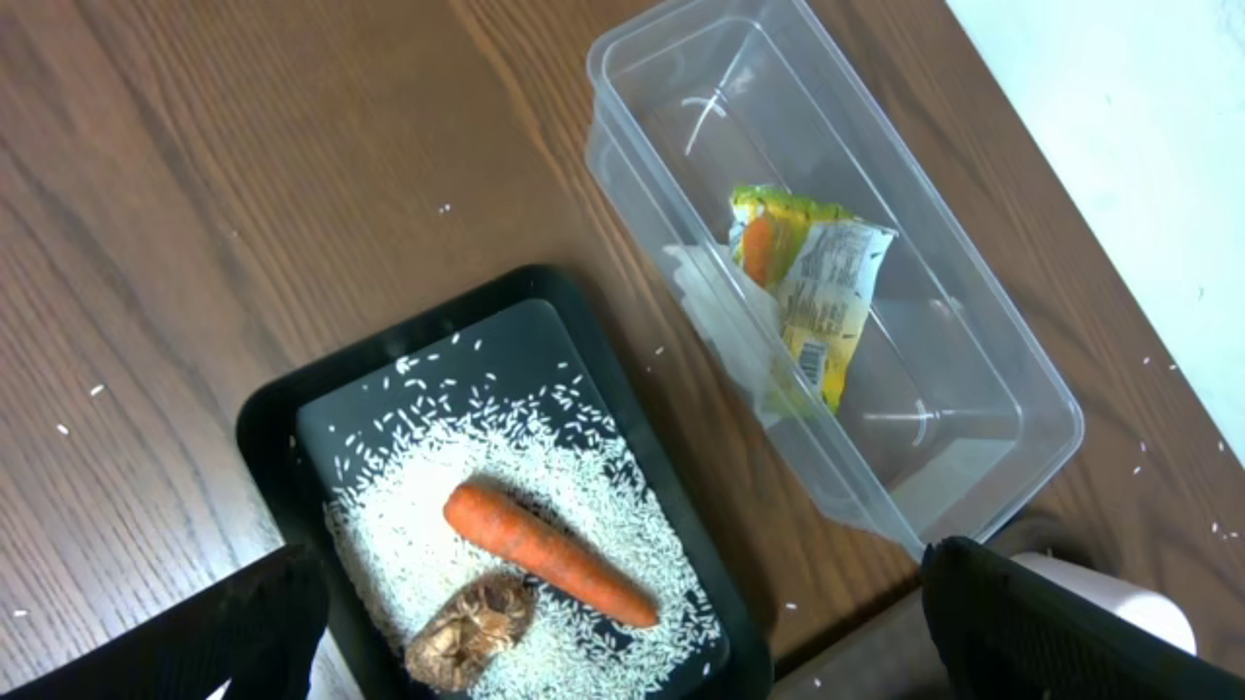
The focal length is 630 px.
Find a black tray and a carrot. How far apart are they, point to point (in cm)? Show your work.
Black tray: pixel (547, 319), depth ≈ 38.3 cm
Carrot: pixel (487, 516), depth ≈ 33.2 cm
Gap in the image plane ≈ 10.9 cm
Depth gap = 38.3 - 33.2 = 5.1 cm
Total distance = sqrt(gap in the image plane^2 + depth gap^2) = sqrt(10.9^2 + 5.1^2) = 12.0 cm
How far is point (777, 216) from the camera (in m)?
0.36
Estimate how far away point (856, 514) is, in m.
0.36
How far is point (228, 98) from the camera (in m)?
0.37
